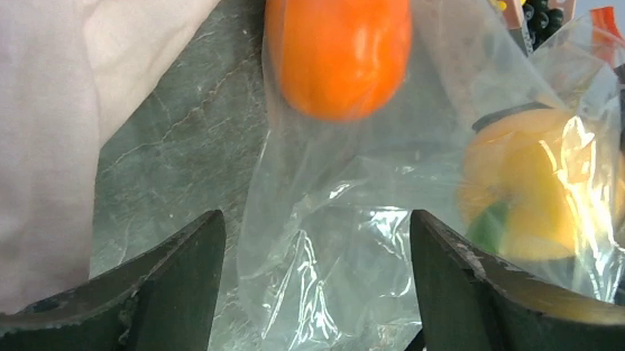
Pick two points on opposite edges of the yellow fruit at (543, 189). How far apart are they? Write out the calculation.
Physical size ≈ 7.2 cm
Edge pixels: (477, 135), (599, 236)
Size in pixels = √((599 − 477)² + (236 − 135)²) = 158 px
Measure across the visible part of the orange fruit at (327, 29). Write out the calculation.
Physical size ≈ 7.2 cm
Edge pixels: (266, 29), (412, 29)
Size in pixels = 412 − 266 = 146 px
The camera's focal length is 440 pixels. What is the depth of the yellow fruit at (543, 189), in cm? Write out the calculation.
Depth = focal length × physical size / size in pixels = 440 × 7.2 / 158 = 20.1 cm
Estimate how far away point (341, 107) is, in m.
0.204
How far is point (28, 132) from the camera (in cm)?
9.2
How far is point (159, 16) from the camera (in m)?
0.161
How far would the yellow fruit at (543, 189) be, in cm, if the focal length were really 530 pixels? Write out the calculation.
Depth = focal length × physical size / size in pixels = 530 × 7.2 / 158 = 24.2 cm
